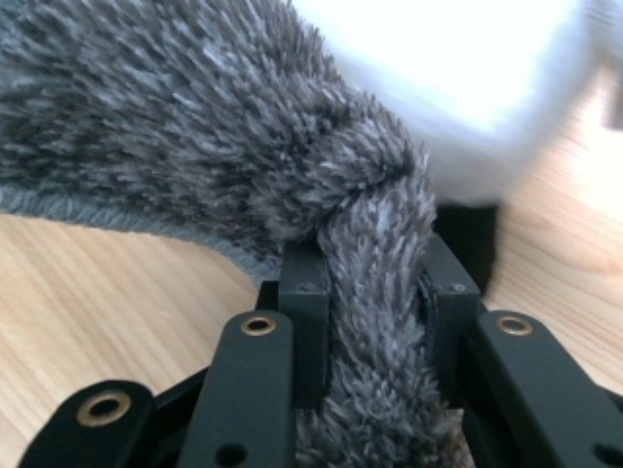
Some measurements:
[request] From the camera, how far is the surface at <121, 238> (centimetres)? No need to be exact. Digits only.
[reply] 20
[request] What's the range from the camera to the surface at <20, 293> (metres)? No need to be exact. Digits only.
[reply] 0.19
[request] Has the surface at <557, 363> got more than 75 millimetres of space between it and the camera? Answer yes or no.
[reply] no
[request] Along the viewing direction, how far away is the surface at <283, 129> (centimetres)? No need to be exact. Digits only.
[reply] 8
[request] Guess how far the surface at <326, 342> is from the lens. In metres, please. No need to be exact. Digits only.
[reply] 0.08
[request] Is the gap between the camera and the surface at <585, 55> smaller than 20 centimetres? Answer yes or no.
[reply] yes
